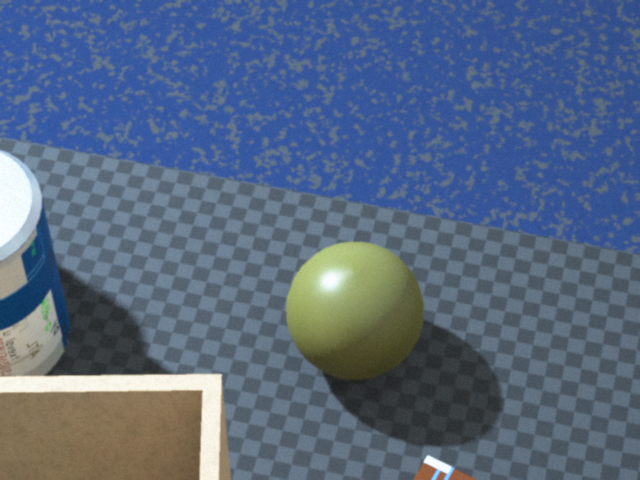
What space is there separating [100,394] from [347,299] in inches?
7.14

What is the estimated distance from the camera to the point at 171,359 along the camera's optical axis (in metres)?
0.813

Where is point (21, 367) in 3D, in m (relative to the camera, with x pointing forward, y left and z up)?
(0.784, 0.143, -0.061)

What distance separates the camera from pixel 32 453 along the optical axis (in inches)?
25.20

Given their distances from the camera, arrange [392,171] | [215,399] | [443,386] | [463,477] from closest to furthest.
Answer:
[215,399] → [463,477] → [443,386] → [392,171]

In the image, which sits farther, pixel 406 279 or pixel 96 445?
pixel 406 279

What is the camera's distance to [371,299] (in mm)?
758

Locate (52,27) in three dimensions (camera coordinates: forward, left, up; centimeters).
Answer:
(203.0, 33.3, 26.4)

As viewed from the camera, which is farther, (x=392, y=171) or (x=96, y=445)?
(x=392, y=171)

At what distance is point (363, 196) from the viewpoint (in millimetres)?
1870

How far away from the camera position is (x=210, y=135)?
6.314 ft

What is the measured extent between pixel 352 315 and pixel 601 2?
1383 mm

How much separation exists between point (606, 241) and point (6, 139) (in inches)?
41.60

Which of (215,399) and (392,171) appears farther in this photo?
(392,171)

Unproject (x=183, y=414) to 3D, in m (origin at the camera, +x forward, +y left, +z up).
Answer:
(0.618, 0.052, -0.066)

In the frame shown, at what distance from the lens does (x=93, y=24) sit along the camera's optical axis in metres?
2.033

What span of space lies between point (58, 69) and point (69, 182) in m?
1.136

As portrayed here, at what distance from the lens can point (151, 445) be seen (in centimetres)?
63.6

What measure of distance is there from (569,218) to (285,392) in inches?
43.13

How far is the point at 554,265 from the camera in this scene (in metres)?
0.847

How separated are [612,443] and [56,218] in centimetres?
31.2

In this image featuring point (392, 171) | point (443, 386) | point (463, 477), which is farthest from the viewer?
point (392, 171)

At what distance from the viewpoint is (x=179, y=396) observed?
0.607 meters
